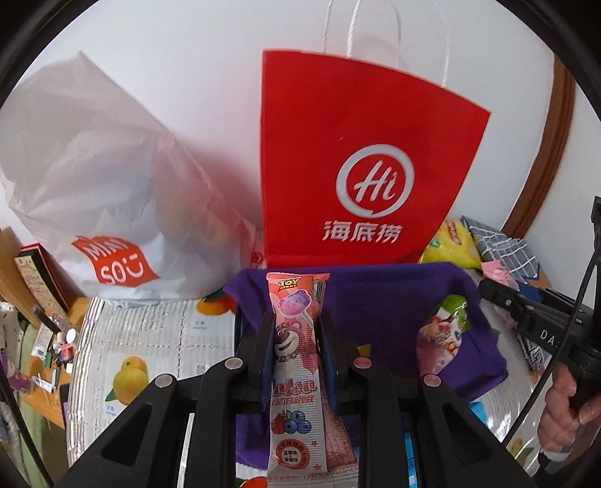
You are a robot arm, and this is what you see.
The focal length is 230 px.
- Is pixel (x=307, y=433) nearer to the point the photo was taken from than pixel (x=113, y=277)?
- yes
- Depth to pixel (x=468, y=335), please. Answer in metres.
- roughly 0.250 metres
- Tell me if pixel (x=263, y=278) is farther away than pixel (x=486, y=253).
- no
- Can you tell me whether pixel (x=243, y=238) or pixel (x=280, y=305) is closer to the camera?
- pixel (x=280, y=305)
